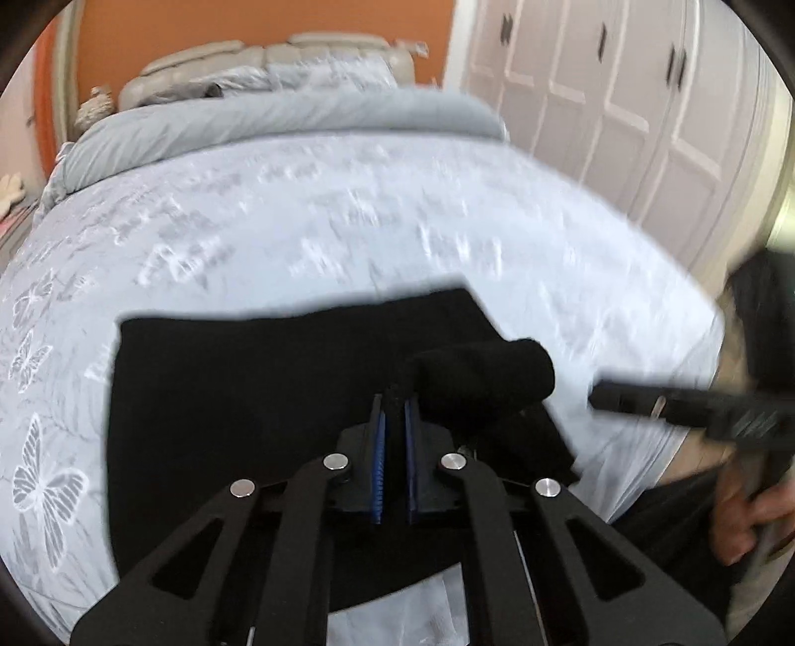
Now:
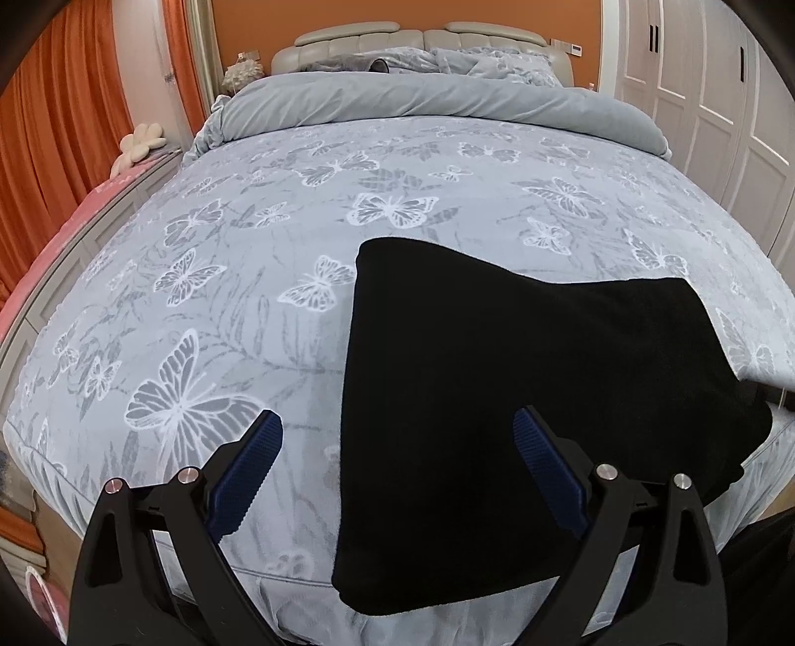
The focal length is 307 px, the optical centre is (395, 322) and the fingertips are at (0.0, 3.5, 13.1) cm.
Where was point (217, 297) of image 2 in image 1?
[48, 379]
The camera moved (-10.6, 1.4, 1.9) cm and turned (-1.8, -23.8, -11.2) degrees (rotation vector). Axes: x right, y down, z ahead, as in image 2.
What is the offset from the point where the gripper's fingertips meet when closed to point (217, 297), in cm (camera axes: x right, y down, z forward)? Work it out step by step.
Match in image 1: (48, 379)
Lens distortion: too large to triangulate
Estimated depth ≈ 28.3 cm
Right of the camera ≈ -18.7 cm
Down from the camera ≈ -2.6 cm
Offset = (right, down, depth) - fingertips = (-18.7, -2.6, 28.3) - (0.0, 3.5, 13.1) = (-18.7, -6.1, 15.2) cm
Between the fingers? no
